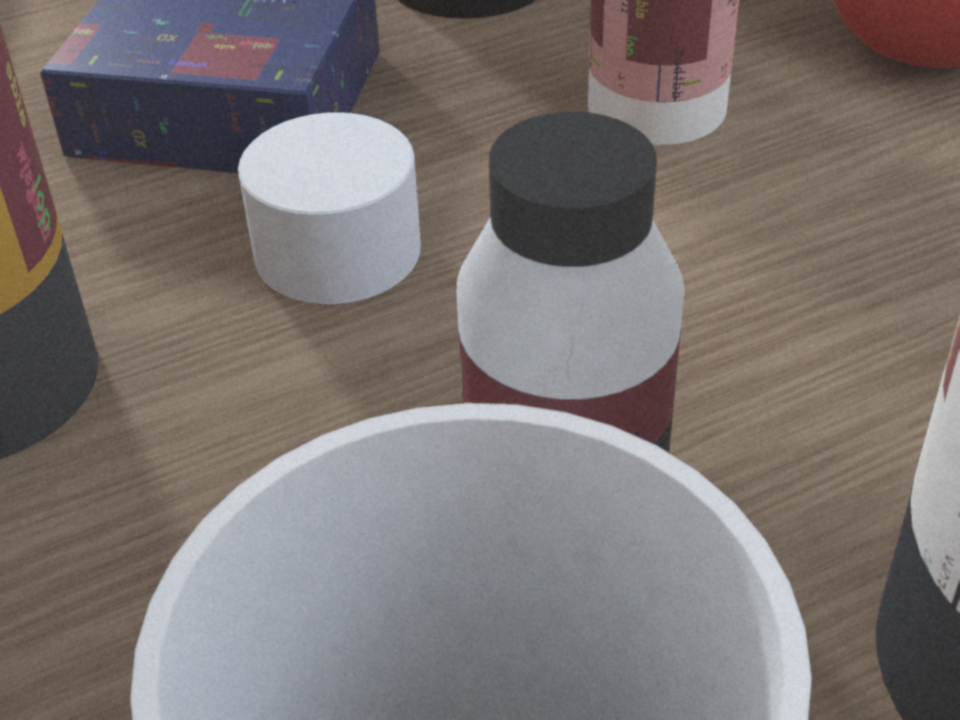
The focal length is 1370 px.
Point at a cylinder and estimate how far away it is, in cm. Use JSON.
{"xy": [331, 207], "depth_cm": 34.5}
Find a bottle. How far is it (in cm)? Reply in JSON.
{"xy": [573, 279], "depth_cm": 24.4}
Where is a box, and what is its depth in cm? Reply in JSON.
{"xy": [203, 76], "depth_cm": 39.3}
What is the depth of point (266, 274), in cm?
36.8
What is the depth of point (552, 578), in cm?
21.1
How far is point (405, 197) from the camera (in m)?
0.357
